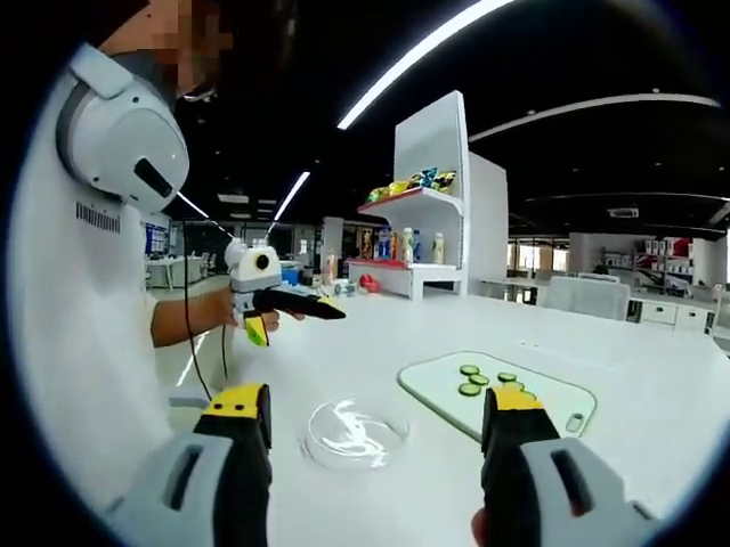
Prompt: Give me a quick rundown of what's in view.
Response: A white table holds a clear round dish and a light cutting board with green slices on it, with the gripper's jaws in the foreground. A person on the left wears white headphones around the neck and holds another gripper device. Behind them, a small shelf unit holds snack bags and bottles in an office-like room.

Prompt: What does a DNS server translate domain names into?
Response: IP addresses

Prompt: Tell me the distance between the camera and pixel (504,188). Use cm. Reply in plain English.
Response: Estimated at 326.2 cm.

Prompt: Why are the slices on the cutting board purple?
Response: They aren't purple, the slices are green.

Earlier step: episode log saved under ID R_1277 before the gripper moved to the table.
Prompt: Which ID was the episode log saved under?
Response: R_1277

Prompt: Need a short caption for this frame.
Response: Gripper facing sliced vegetables on a cutting board

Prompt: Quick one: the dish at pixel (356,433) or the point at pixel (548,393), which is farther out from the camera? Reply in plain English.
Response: The point at pixel (548,393) lies farther out.

